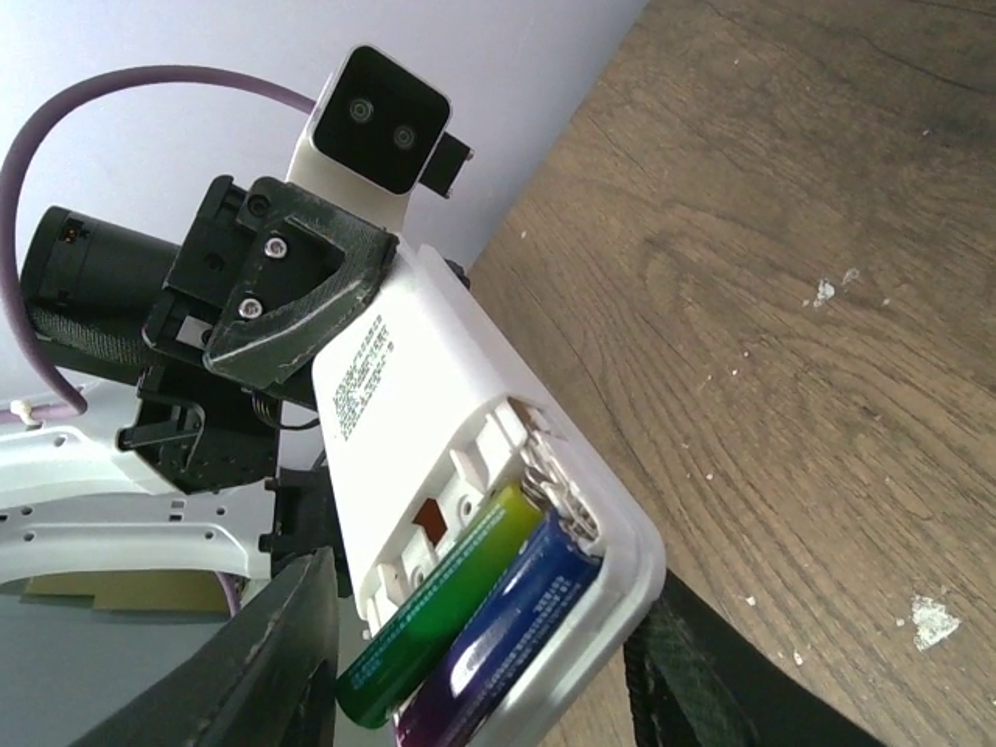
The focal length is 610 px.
required lateral move for the green battery at column 406, row 649	left
horizontal and vertical fingertip correction for the thin purple cylinder battery at column 545, row 582	right 0.5 cm; up 1.4 cm
